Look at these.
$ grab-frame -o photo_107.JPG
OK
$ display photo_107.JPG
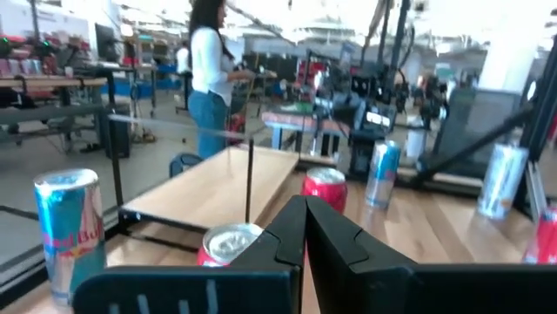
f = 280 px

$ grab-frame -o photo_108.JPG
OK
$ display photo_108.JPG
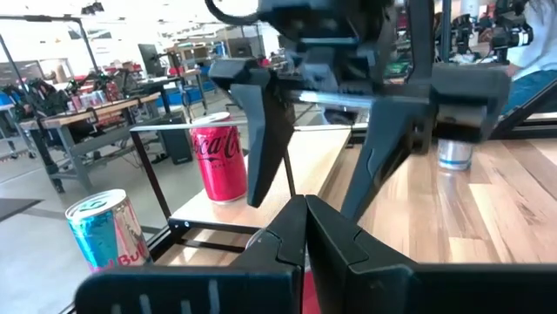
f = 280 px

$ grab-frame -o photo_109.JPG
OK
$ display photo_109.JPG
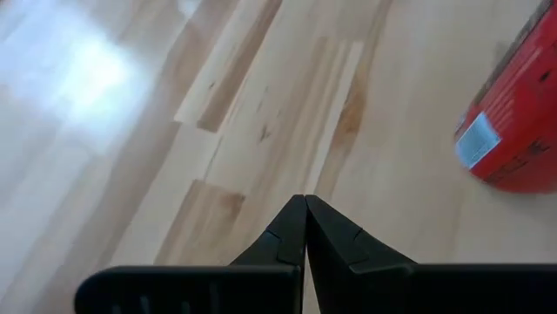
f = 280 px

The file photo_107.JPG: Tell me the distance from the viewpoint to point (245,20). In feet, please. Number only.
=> 13
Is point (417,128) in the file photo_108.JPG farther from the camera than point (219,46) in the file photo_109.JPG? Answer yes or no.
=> no
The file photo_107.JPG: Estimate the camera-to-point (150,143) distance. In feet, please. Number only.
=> 13
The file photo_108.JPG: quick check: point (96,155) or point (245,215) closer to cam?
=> point (245,215)
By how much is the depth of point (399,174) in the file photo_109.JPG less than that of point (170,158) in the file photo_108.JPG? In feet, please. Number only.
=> 12
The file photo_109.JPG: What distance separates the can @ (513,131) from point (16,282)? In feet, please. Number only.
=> 1
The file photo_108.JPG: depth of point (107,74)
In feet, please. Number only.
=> 11
